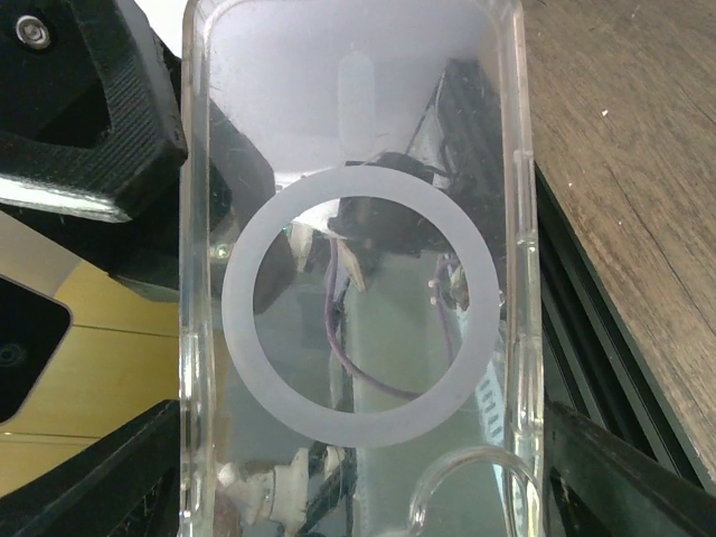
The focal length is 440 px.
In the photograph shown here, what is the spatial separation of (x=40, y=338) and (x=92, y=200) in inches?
3.68

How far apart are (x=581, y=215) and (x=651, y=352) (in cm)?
11.4

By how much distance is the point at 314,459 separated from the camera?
0.087 meters

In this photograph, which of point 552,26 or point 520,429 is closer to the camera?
point 520,429

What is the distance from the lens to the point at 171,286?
12.6 centimetres

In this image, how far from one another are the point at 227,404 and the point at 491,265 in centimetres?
6.1

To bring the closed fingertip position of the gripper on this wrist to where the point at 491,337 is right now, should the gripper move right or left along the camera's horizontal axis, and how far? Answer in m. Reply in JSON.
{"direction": "right", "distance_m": 0.026}

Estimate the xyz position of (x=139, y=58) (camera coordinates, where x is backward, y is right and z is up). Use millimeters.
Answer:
(-86, -43, 42)

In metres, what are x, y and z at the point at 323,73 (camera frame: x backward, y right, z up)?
(-0.094, -0.007, 0.042)

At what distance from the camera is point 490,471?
3.53 inches

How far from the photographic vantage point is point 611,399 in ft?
0.892

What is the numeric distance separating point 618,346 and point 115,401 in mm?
3616

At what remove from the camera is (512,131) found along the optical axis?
0.312 feet

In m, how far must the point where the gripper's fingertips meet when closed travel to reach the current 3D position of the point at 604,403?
0.245

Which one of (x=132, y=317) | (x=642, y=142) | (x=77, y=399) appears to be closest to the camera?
(x=642, y=142)

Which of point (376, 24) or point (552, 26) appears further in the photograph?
point (552, 26)

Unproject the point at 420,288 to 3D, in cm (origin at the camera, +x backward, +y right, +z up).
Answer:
(-9.1, 1.3, -0.4)

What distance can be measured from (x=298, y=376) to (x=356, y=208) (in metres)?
0.037

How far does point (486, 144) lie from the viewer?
0.094 m

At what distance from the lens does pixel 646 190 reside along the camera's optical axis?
0.272m

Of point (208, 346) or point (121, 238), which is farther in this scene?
point (121, 238)

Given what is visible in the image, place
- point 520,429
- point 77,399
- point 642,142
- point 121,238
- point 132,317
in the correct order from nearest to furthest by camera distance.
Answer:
point 520,429
point 121,238
point 642,142
point 77,399
point 132,317

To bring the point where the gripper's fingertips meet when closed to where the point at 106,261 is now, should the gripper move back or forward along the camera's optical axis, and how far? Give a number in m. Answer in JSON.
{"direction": "forward", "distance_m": 0.049}

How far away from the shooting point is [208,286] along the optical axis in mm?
91

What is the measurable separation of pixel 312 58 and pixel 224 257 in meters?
0.047

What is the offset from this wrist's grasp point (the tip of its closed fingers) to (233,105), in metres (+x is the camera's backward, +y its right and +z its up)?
(-0.001, -0.029, 0.070)

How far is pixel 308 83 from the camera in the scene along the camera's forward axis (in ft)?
0.310
